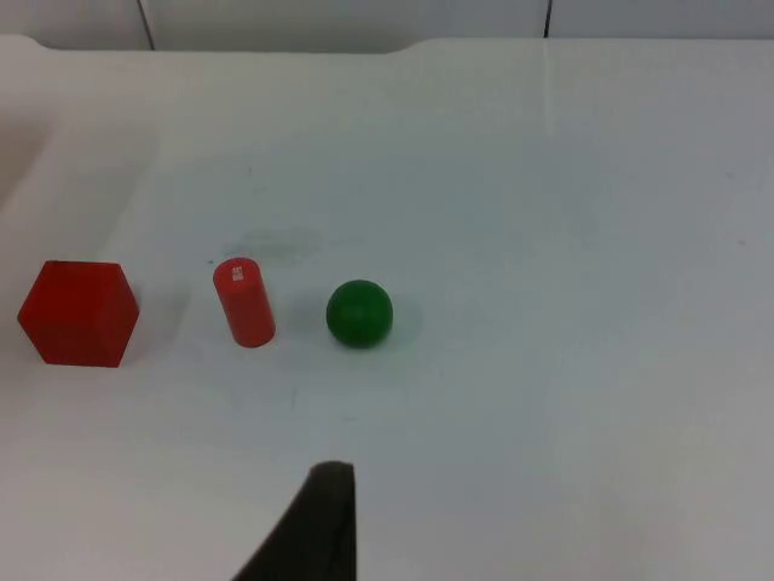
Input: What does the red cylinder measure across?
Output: 2.9 centimeters
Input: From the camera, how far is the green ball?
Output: 45.9 centimeters
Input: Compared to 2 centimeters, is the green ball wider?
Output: yes
